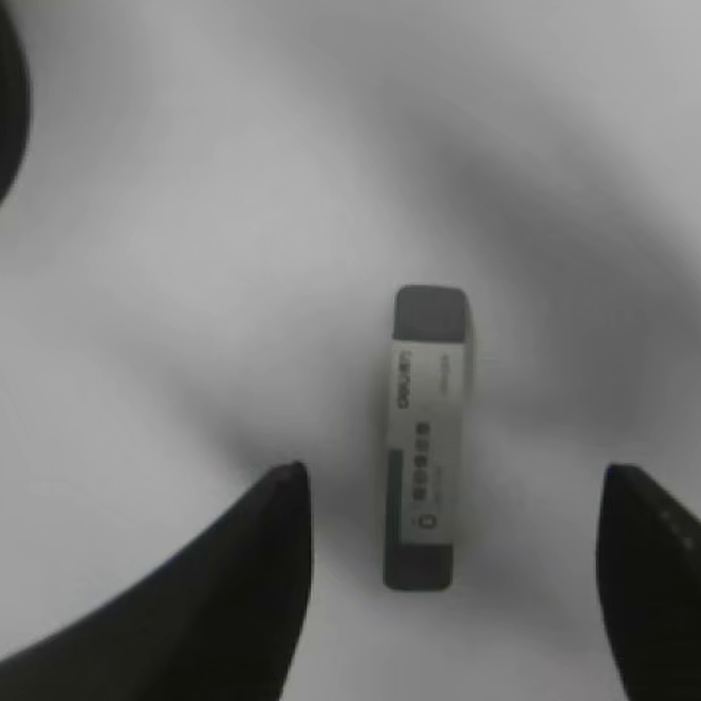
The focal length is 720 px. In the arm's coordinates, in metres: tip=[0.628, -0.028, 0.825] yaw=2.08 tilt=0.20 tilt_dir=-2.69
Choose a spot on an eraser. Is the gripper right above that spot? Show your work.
Eraser: at (428, 440)
Spot straight below the gripper: (450, 459)
Offset right in the picture: about -0.006 m
Offset up in the picture: about 0.004 m
Picture right, in the arm's axes = (cos(yaw), sin(yaw)) = (cos(2.08), sin(2.08)) = (-0.487, 0.873)
Picture up, in the arm's axes = (-sin(yaw), cos(yaw)) = (-0.873, -0.487)
Move = offset right * picture right + offset up * picture up = -0.006 * (-0.487, 0.873) + 0.004 * (-0.873, -0.487) = (-0.001, -0.007) m
Target = tip + move = (0.628, -0.028) + (-0.001, -0.007) = (0.627, -0.035) m
Distance to move = sqrt((-0.001)^2 + (-0.007)^2) = 0.007 m
Lined up (within 0.02 m)? 0.007 < 0.02, so yes
